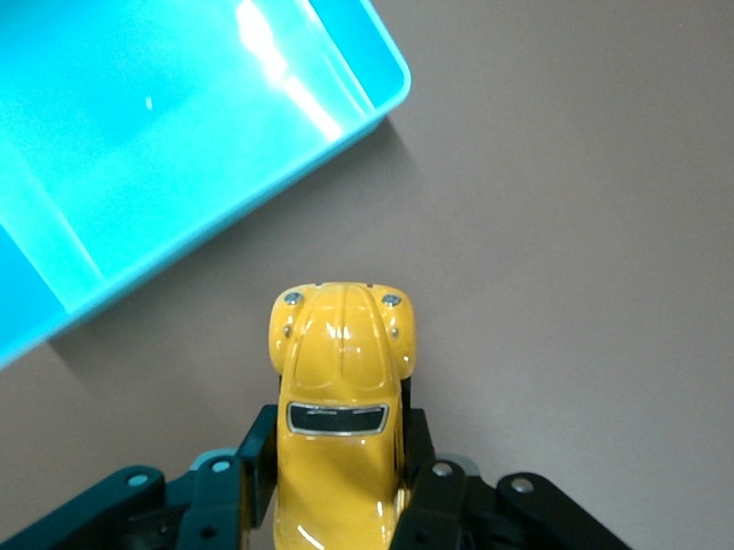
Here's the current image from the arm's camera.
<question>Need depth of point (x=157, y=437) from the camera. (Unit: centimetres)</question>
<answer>About 37.8 cm from the camera.</answer>
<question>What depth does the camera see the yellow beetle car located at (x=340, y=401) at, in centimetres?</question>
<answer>13.1 cm.</answer>
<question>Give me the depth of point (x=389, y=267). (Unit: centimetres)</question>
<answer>The depth is 37.0 cm.</answer>
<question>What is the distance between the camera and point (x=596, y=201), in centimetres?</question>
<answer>37.1 cm or so.</answer>
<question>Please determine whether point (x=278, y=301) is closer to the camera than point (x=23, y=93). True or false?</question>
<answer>True</answer>
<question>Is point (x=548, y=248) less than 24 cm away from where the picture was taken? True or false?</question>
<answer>False</answer>
